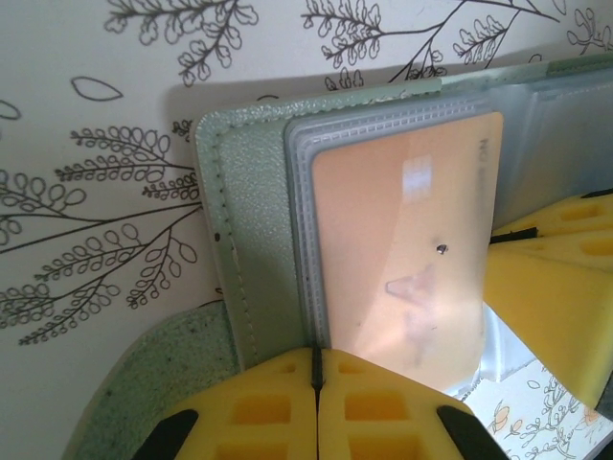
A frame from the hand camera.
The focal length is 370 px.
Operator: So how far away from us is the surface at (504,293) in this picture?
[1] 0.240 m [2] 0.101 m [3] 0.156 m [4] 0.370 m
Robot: 2
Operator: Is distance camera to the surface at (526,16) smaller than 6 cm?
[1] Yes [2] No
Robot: 2
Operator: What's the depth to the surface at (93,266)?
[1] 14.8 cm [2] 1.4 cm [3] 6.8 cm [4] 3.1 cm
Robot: 3
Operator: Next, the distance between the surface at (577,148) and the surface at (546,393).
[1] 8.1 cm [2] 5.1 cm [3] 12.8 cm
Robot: 3
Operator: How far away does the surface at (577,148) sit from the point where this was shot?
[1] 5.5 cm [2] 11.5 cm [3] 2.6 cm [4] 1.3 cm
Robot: 2
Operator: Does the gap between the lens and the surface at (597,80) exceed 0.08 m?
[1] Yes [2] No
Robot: 1
